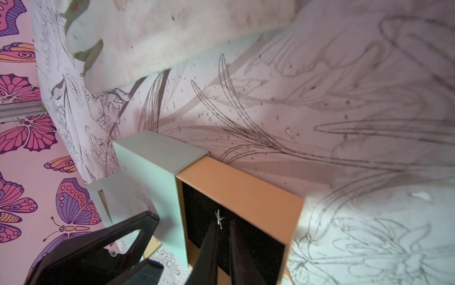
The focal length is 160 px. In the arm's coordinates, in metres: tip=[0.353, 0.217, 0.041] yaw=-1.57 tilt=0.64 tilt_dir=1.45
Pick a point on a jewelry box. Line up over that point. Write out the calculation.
Jewelry box: at (147, 158)
Where the gripper would land: (250, 198)
Error right in the picture ≈ -0.070 m
Error up in the picture ≈ 0.024 m
Picture right, in the arm's axes = (cos(yaw), sin(yaw)) = (cos(-1.57), sin(-1.57)) = (0.001, -1.000)
Picture up, in the arm's axes = (-sin(yaw), cos(yaw)) = (1.000, 0.001)
Move = error right × picture right + error up × picture up = -0.070 × (0.001, -1.000) + 0.024 × (1.000, 0.001) = (0.024, 0.070) m
New position = tip + move = (0.353, 0.217) + (0.024, 0.070) = (0.377, 0.287) m
Distance to move = √(0.024² + 0.070²) = 0.074 m
Lined up before the move (within 0.02 m)? 0.074 ≥ 0.02, so no
